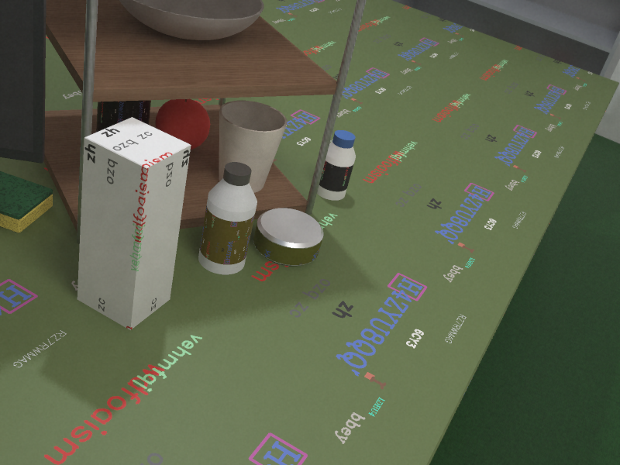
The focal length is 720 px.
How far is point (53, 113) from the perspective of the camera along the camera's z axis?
3.428ft

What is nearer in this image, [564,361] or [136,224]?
[136,224]

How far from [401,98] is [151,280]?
0.831 m

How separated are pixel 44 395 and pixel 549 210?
2.719 ft

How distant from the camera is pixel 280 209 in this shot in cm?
92.1

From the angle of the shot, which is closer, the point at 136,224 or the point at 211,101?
the point at 136,224

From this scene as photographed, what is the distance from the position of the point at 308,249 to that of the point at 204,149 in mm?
276

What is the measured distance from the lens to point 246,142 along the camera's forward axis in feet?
3.019

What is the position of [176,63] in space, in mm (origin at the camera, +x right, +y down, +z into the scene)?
(-156, -198, 837)

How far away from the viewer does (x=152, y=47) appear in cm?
86.0

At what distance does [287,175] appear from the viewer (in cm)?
107.0

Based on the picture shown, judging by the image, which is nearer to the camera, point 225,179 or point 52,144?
point 225,179

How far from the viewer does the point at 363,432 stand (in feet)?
2.263

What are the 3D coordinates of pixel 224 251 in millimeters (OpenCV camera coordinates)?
(-98, 22, 824)

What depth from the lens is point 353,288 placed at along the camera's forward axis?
875 millimetres

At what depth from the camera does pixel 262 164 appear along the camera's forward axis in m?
0.952

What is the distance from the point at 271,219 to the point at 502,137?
0.648m
